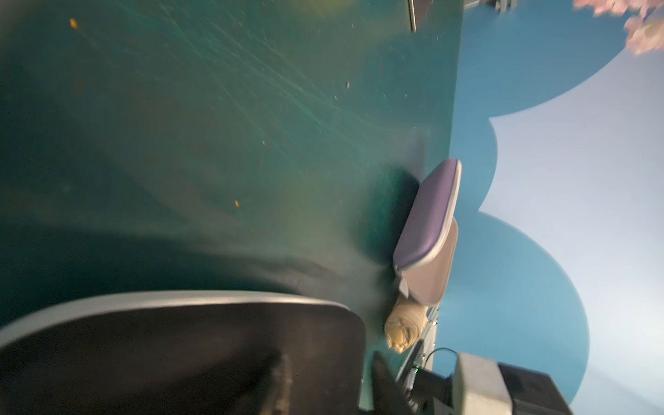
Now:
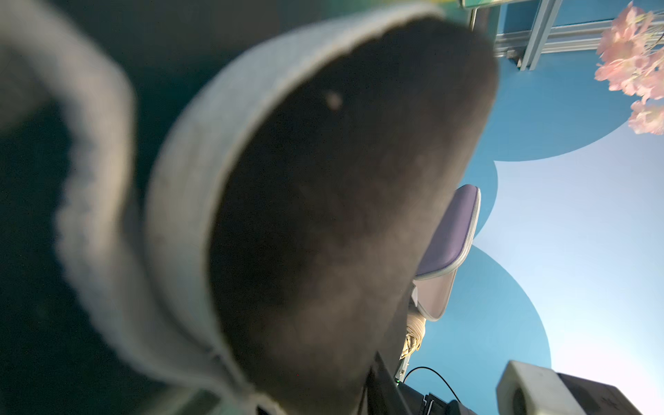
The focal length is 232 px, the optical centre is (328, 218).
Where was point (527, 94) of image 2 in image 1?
[509, 41]
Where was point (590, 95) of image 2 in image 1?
[581, 23]
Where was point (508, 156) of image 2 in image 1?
[500, 111]
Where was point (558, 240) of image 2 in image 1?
[571, 189]
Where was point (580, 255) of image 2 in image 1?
[599, 200]
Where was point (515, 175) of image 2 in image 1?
[511, 130]
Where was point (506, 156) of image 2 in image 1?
[498, 111]
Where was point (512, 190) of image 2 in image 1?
[511, 147]
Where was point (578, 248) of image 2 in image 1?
[595, 193]
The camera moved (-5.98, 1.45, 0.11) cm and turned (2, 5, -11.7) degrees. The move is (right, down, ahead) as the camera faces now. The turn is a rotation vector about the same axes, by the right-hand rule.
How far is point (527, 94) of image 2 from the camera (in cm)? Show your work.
Match in image 1: (509, 41)
Lens distortion: small, but non-square pixels can throw off triangulation
Depth ~ 55.2 cm
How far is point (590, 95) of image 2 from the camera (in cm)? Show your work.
Match in image 1: (581, 23)
Lens distortion: small, but non-square pixels can throw off triangulation
Depth ~ 50.3 cm
